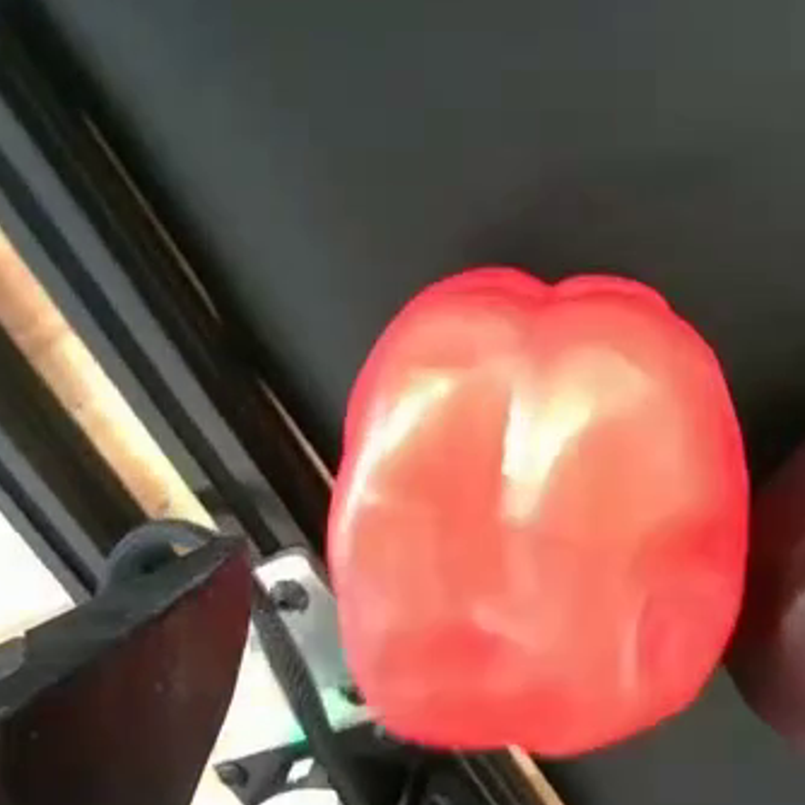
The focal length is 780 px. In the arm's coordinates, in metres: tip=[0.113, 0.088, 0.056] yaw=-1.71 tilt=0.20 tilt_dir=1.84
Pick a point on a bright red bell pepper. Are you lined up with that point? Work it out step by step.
Bright red bell pepper: pixel (541, 545)
Going straight down, the gripper lands at: (547, 541)
Error right in the picture ≈ -0.001 m
Error up in the picture ≈ -0.001 m
Picture right, in the arm's axes = (cos(yaw), sin(yaw)) = (cos(-1.71), sin(-1.71)) = (-0.139, -0.990)
Picture up, in the arm's axes = (-sin(yaw), cos(yaw)) = (0.990, -0.139)
Move = error right × picture right + error up × picture up = -0.001 × (-0.139, -0.990) + (-0.001) × (0.990, -0.139) = (-0.001, 0.001) m
Target = tip + move = (0.113, 0.088) + (-0.001, 0.001) = (0.112, 0.089) m
Distance to move = √((-0.001)² + 0.001²) = 0.001 m
Lined up (within 0.02 m)? 0.001 < 0.02, so yes
